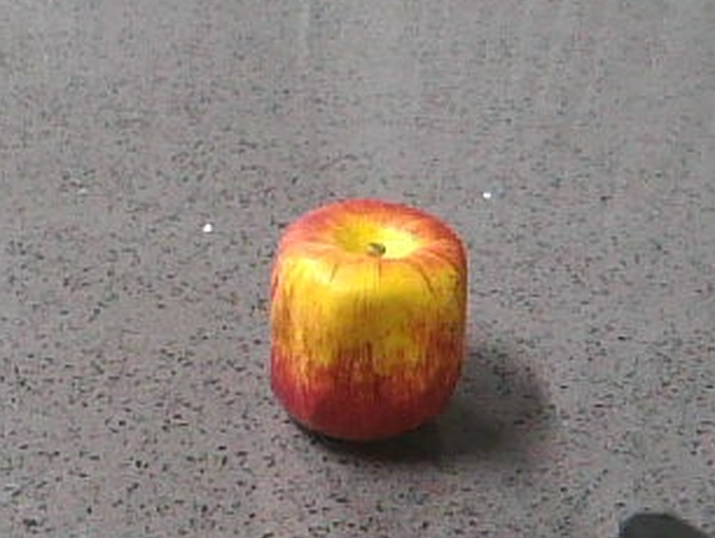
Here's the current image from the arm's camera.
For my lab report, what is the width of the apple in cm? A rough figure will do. 6
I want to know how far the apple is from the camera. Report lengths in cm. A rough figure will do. 35
